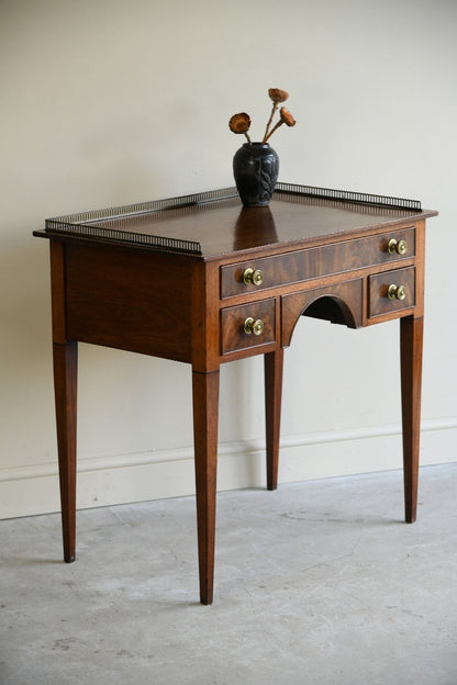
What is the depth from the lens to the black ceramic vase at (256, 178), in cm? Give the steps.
Edge pixels: (255, 142), (255, 207)
Physical size across the line of sight: about 17.7 cm
Apparent size = 207 - 142 = 65 px
Focal length: about 1190 px
Depth = focal length * physical size / apparent size = 1190 * 17.7 / 65 = 324.0 cm
